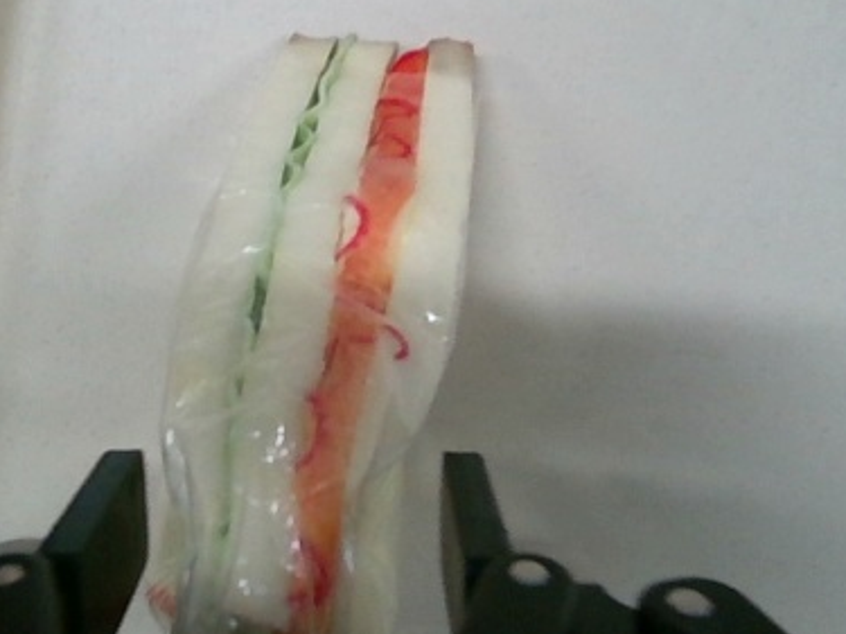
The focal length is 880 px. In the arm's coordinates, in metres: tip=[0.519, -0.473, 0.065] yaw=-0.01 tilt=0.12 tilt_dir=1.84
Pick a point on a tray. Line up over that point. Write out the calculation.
Tray: pixel (765, 357)
Where the gripper would land: (297, 490)
Offset right in the image ≈ 0.113 m
Offset up in the image ≈ 0.010 m
Image right, in the arm's axes = (cos(yaw), sin(yaw)) = (cos(-0.01), sin(-0.01)) = (1.000, -0.010)
Image up, in the arm's axes = (-sin(yaw), cos(yaw)) = (0.010, 1.000)
Move = offset right × image right + offset up × image up = 0.113 × (1.000, -0.010) + 0.010 × (0.010, 1.000) = (0.113, 0.009) m
New position = tip + move = (0.519, -0.473) + (0.113, 0.009) = (0.632, -0.464) m
Distance to move = √(0.113² + 0.009²) = 0.113 m
Lined up before the move (within 0.02 m)? 0.113 ≥ 0.02, so no
